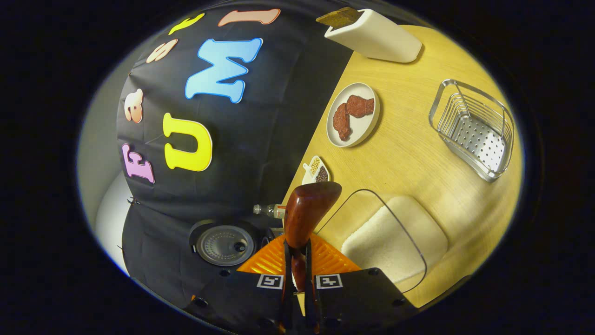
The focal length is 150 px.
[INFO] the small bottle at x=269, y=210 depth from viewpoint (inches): 22
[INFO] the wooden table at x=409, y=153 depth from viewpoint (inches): 8
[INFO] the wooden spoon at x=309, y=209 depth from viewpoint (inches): 3
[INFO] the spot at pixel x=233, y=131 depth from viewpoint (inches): 24
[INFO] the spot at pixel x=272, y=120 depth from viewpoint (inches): 24
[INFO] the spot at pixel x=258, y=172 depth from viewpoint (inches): 31
